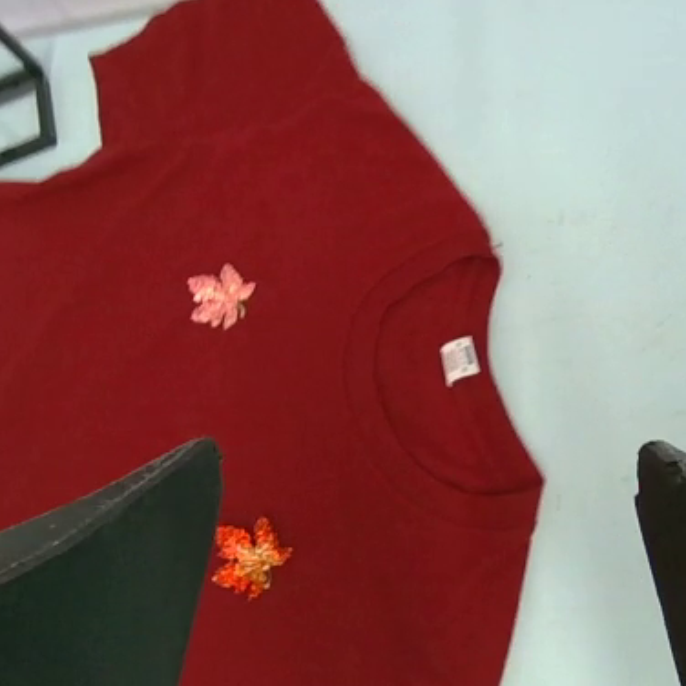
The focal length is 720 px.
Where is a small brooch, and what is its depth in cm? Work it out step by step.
Location: (254, 555)
Edges: (223, 586), (269, 520)
Apparent size = √((269 - 223)² + (586 - 520)²) = 80 px
True size ≈ 4.6 cm
Distance = focal length × true size / apparent size = 720 × 4.6 / 80 = 41.4 cm
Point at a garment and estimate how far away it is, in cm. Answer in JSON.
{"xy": [250, 276], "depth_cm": 47.9}
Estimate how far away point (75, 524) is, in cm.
9.8
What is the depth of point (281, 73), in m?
0.525
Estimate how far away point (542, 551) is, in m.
0.394
